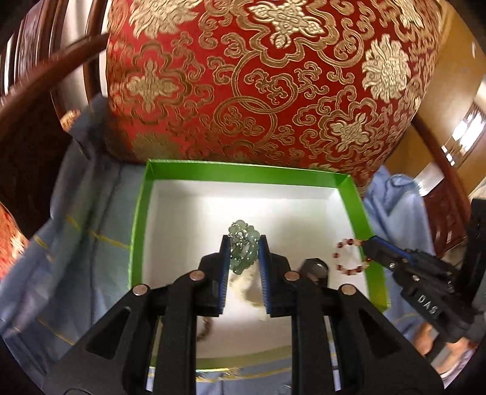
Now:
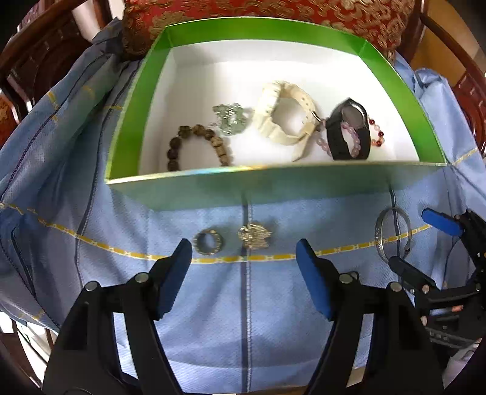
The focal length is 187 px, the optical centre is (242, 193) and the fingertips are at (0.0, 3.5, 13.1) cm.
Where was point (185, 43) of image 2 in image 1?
[168, 177]
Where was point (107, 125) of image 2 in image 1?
[96, 260]
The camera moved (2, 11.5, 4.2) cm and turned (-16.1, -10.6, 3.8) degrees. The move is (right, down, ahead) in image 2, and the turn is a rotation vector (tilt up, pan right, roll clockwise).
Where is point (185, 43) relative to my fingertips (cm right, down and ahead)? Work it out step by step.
Match in image 1: (168, 177)
Lens distortion: too large to triangulate
Estimated depth ≈ 16.8 cm
Right of the camera ≈ -7.1 cm
Down from the camera ≈ -18.7 cm
From the fingertips = (right, down, depth) - fingertips = (-7.1, -18.7, 16.8) - (0.0, 3.5, 13.1) = (-7.1, -22.2, 3.7) cm
If I closed now, would that point be between the fingertips? no
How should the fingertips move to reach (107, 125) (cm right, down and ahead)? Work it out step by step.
Match in image 1: (96, 260)
Lens distortion: too large to triangulate
Estimated depth ≈ 16.4 cm
Right of the camera ≈ -15.7 cm
Down from the camera ≈ -7.9 cm
From the fingertips = (right, down, depth) - fingertips = (-15.7, -7.9, 16.4) - (0.0, 3.5, 13.1) = (-15.7, -11.4, 3.3) cm
If I closed now, would that point be between the fingertips? no
